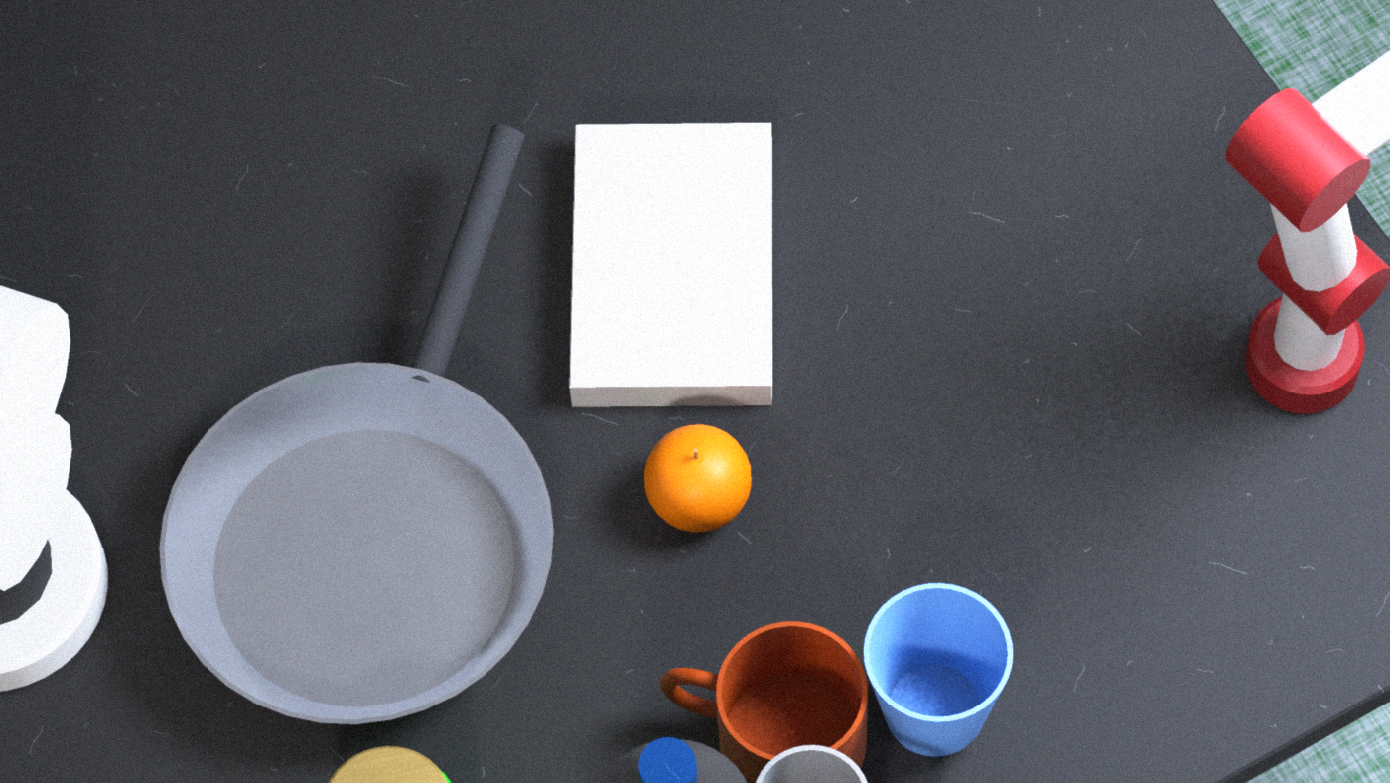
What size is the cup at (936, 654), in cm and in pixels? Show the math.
Actual size: about 9.7 cm
Edges: (893, 735), (970, 591)
Size in the image = sqrt((970 - 893)^2 + (735 - 591)^2) = 163 px
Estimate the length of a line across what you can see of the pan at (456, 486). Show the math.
Actual size: about 19.6 cm
Edges: (327, 366), (548, 572)
Size in the image = sqrt((548 - 327)^2 + (572 - 366)^2) = 302 px
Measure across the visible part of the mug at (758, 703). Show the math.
Actual size: about 10.8 cm
Edges: (693, 712), (867, 689)
Size in the image = sqrt((867 - 693)^2 + (712 - 689)^2) = 176 px
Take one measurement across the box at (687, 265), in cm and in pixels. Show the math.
Actual size: about 12.6 cm
Edges: (572, 265), (771, 265)
Size in the image = 771 - 572 = 199 px
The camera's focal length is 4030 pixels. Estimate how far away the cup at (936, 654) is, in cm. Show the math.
Distance = focal length * actual size / size in the image = 4030 * 9.7 / 163 = 239.8 cm
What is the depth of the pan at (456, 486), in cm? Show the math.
Distance = focal length * actual size / size in the image = 4030 * 19.6 / 302 = 261.5 cm
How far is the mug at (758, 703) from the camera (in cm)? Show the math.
Distance = focal length * actual size / size in the image = 4030 * 10.8 / 176 = 247.3 cm
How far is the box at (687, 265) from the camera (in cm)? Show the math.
Distance = focal length * actual size / size in the image = 4030 * 12.6 / 199 = 255.2 cm
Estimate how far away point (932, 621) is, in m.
2.404
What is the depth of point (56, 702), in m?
2.458
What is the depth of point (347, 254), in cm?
258.6
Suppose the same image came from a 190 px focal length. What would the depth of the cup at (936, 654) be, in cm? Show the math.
Distance = focal length * actual size / size in the image = 190 * 9.7 / 163 = 11.3 cm
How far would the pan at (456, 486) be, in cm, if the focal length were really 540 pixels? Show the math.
Distance = focal length * actual size / size in the image = 540 * 19.6 / 302 = 35.0 cm
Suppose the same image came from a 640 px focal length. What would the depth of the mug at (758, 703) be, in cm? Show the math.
Distance = focal length * actual size / size in the image = 640 * 10.8 / 176 = 39.3 cm
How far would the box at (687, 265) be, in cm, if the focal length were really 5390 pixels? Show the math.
Distance = focal length * actual size / size in the image = 5390 * 12.6 / 199 = 341.3 cm
